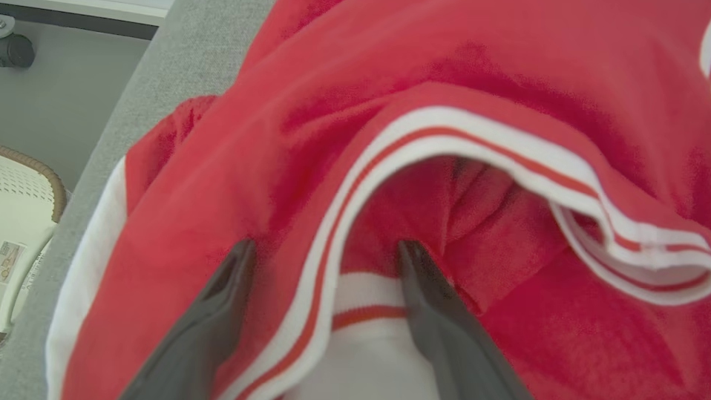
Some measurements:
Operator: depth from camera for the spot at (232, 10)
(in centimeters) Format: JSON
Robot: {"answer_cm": 19.6}
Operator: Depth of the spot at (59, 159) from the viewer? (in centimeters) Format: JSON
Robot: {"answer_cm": 53.0}
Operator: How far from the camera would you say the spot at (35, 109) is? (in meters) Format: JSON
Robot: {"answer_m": 0.558}
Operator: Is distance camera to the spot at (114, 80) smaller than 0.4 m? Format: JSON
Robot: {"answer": false}
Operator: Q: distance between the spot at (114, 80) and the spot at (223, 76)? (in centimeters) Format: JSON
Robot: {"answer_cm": 55.1}
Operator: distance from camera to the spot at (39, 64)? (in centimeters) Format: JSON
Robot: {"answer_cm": 58.7}
